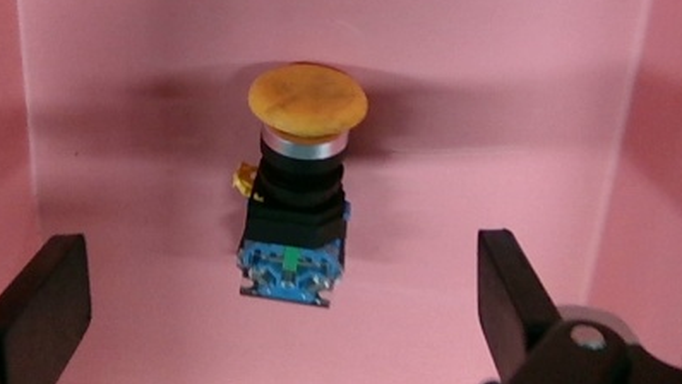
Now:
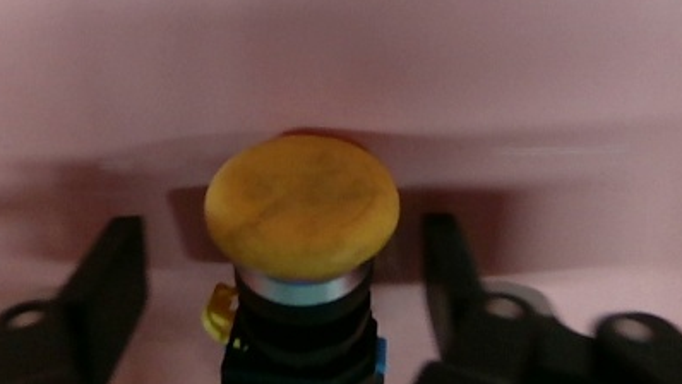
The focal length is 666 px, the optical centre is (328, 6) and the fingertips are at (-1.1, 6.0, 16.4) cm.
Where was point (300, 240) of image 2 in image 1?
[309, 114]
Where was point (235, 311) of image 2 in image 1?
[254, 177]
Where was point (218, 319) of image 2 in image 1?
[244, 182]
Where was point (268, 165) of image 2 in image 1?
[287, 77]
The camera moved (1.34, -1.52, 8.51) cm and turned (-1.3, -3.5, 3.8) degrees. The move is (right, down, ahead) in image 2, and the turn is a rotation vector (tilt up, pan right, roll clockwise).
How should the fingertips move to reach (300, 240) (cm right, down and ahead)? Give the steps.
Same point in image 1: (309, 114)
Lens distortion: small
Corrected for the turn = (309, 114) rotated by (1.3, 3.5, -3.8) degrees = (356, 98)
Disparity in y = 98 - 240 = -142 px
Pixels from centre = 98 - 6 = 92 px
Depth = (focal length × move down - pixels from centre × move ahead) / disparity = (666 × (-1.52) - 92 × 8.51) / (-142) = (-1012.32 - 782.92) / (-142) = -1795.24 / (-142) = 12.6 cm
Right of the camera = (x - centre x) × depth / focal length = (300 - 328) × 12.6 / 666 = -0.5 cm
Down from the camera = (y - centre y) × depth / focal length = (240 - 6) × 12.6 / 666 = 4.4 cm
Offset = (right, down, depth) - fingertips = (-0.5, 4.4, 12.6) - (-1.1, 6.0, 16.4) = (0.6, -1.6, -3.8) cm
Between the fingers? no
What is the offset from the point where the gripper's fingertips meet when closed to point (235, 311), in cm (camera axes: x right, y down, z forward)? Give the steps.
Same point in image 1: (254, 177)
Lens distortion: small
Corrected for the turn = (254, 177) rotated by (1.3, 3.5, -3.8) degrees = (306, 163)
Disparity in y = 163 - 311 = -148 px
Pixels from centre = 163 - 6 = 157 px
Depth = (focal length × move down - pixels from centre × move ahead) / disparity = (666 × (-1.52) - 157 × 8.51) / (-148) = (-1012.32 - 1336.07) / (-148) = -2348.39 / (-148) = 15.9 cm
Right of the camera = (x - centre x) × depth / focal length = (235 - 328) × 15.9 / 666 = -2.2 cm
Down from the camera = (y - centre y) × depth / focal length = (311 - 6) × 15.9 / 666 = 7.3 cm
Offset = (right, down, depth) - fingertips = (-2.2, 7.3, 15.9) - (-1.1, 6.0, 16.4) = (-1.1, 1.3, -0.5) cm
Between the fingers? maybe
